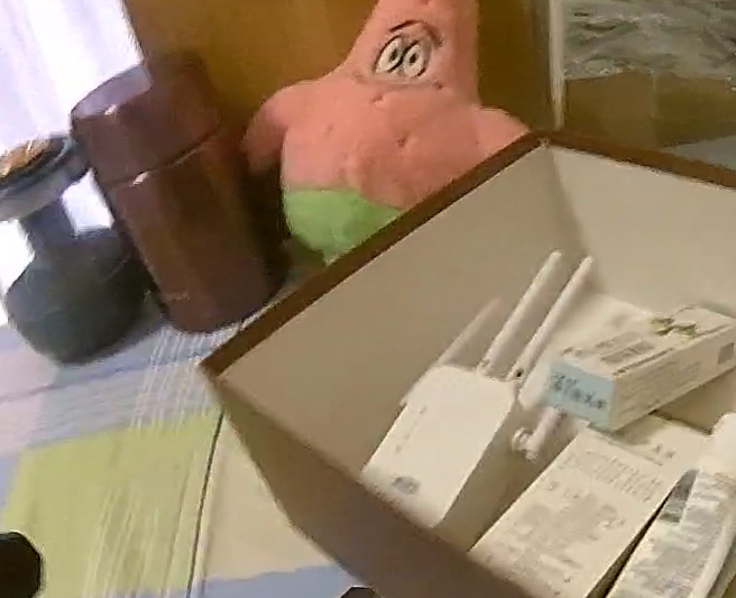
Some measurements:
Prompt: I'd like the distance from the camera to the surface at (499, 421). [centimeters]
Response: 38.8 cm from the camera.

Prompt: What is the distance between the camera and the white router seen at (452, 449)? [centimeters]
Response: Estimated at 39.0 cm.

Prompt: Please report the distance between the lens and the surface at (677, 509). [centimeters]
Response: Roughly 31.8 cm.

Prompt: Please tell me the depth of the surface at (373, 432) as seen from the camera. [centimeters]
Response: 44.7 cm from the camera.

